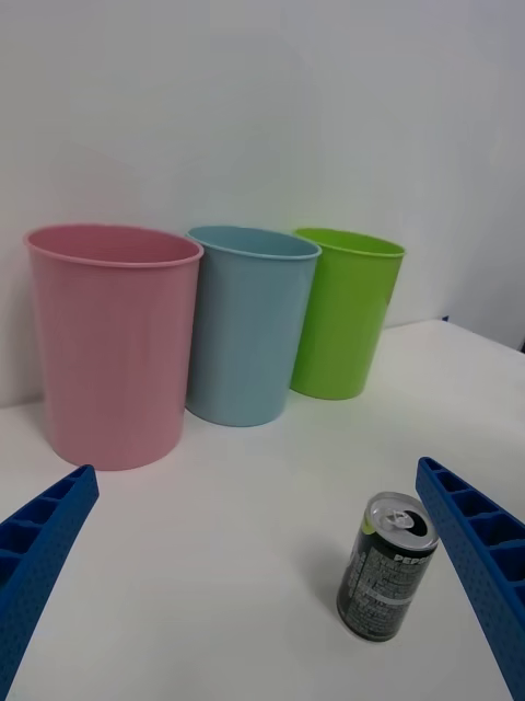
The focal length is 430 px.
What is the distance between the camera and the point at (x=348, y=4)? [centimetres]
55.6 centimetres.
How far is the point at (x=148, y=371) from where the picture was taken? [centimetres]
41.7 centimetres.
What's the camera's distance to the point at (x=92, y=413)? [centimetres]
42.2 centimetres.
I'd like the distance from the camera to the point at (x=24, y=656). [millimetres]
291 millimetres.
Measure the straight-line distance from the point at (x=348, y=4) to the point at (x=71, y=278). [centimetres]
51.7 centimetres.
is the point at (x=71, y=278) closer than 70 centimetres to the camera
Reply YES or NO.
YES.
